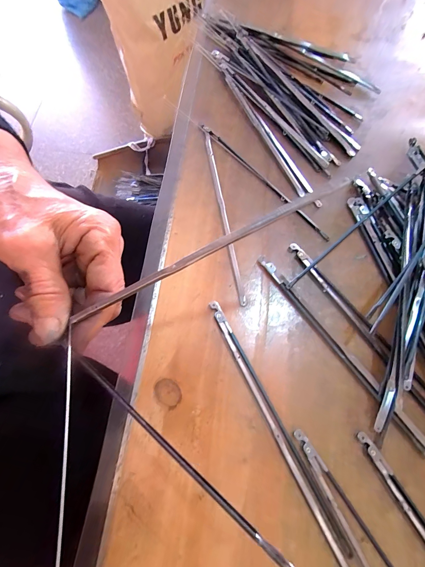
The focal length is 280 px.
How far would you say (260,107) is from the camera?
0.931 feet

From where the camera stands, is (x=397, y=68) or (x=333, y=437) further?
(x=397, y=68)

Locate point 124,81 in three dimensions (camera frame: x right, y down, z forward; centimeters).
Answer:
(-37.5, -86.3, 115.2)

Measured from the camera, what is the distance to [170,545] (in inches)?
6.94

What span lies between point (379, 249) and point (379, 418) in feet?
0.419

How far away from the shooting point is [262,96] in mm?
284

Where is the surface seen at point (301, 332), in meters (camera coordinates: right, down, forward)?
(0.068, 0.036, 0.218)

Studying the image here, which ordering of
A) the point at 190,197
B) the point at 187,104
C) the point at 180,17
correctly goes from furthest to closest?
the point at 180,17 > the point at 187,104 > the point at 190,197

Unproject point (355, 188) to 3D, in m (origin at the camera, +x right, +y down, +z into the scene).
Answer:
(0.131, -0.088, 0.253)

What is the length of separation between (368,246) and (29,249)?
0.249 metres

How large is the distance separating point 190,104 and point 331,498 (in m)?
0.355

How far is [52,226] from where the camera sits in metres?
0.165

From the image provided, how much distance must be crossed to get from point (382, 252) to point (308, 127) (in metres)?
0.145

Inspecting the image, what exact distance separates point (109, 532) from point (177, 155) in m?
0.292

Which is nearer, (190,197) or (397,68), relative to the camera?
(190,197)

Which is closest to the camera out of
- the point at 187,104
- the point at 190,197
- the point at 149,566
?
the point at 149,566

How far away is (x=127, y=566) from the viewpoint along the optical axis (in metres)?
0.172

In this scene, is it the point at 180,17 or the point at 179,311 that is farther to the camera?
the point at 180,17

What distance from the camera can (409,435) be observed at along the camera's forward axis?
0.192 metres

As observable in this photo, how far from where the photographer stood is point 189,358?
0.690 ft

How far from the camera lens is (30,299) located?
6.38 inches

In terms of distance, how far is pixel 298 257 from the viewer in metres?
0.231

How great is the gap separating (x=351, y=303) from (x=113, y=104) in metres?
1.267
